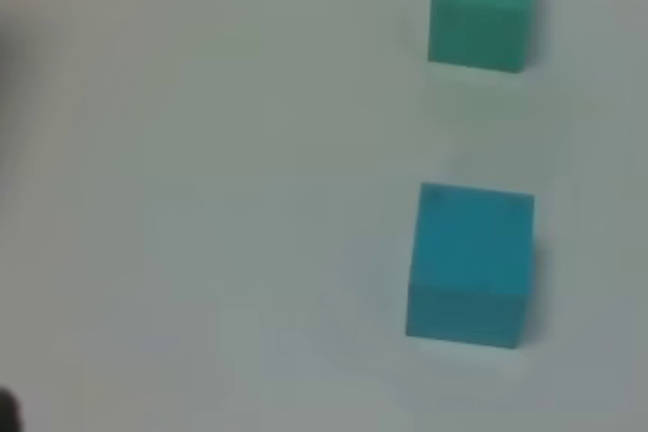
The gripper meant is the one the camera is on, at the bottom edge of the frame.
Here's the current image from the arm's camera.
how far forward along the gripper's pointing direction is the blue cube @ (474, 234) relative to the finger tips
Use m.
0.249 metres forward.
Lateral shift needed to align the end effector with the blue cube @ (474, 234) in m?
0.037 metres right to line up with the blue cube @ (474, 234).
